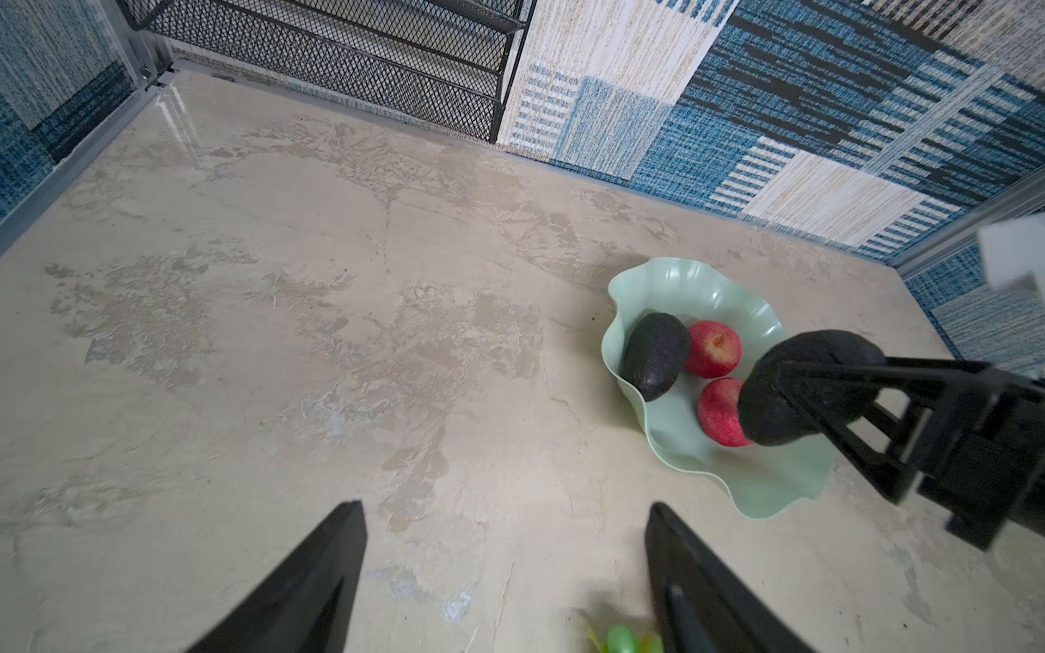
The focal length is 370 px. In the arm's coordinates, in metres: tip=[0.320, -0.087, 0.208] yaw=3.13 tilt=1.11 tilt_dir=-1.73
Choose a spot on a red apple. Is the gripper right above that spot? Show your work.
Red apple: pixel (716, 350)
Going straight down, the gripper lands at: (421, 570)
Gap right in the image ≈ 0.262 m
Gap up in the image ≈ 0.169 m
Image right, in the arm's axes = (cos(yaw), sin(yaw)) = (cos(3.13), sin(3.13)) = (-1.000, 0.012)
Image up, in the arm's axes = (-sin(yaw), cos(yaw)) = (-0.012, -1.000)
Move = gap right × image right + gap up × image up = 0.262 × (-1.000, 0.012) + 0.169 × (-0.012, -1.000) = (-0.264, -0.166) m
Target = tip + move = (0.320, -0.087) + (-0.264, -0.166) = (0.056, -0.253) m
Distance to move = √((-0.264)² + (-0.166)²) = 0.312 m
Lined up (within 0.02 m)? 0.312 ≥ 0.02, so no
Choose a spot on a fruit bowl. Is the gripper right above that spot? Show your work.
Fruit bowl: pixel (767, 477)
Going straight down, the gripper lands at: (421, 570)
Gap right in the image ≈ 0.289 m
Gap up in the image ≈ 0.063 m
Image right, in the arm's axes = (cos(yaw), sin(yaw)) = (cos(3.13), sin(3.13)) = (-1.000, 0.012)
Image up, in the arm's axes = (-sin(yaw), cos(yaw)) = (-0.012, -1.000)
Move = gap right × image right + gap up × image up = 0.289 × (-1.000, 0.012) + 0.063 × (-0.012, -1.000) = (-0.290, -0.060) m
Target = tip + move = (0.320, -0.087) + (-0.290, -0.060) = (0.030, -0.147) m
Distance to move = √((-0.290)² + (-0.060)²) = 0.296 m
Lined up (within 0.02 m)? 0.296 ≥ 0.02, so no
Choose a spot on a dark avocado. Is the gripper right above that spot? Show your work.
Dark avocado: pixel (658, 343)
Going straight down, the gripper lands at: (421, 570)
Gap right in the image ≈ 0.195 m
Gap up in the image ≈ 0.166 m
Image right, in the arm's axes = (cos(yaw), sin(yaw)) = (cos(3.13), sin(3.13)) = (-1.000, 0.012)
Image up, in the arm's axes = (-sin(yaw), cos(yaw)) = (-0.012, -1.000)
Move = gap right × image right + gap up × image up = 0.195 × (-1.000, 0.012) + 0.166 × (-0.012, -1.000) = (-0.197, -0.164) m
Target = tip + move = (0.320, -0.087) + (-0.197, -0.164) = (0.123, -0.251) m
Distance to move = √((-0.197)² + (-0.164)²) = 0.256 m
Lined up (within 0.02 m)? 0.256 ≥ 0.02, so no
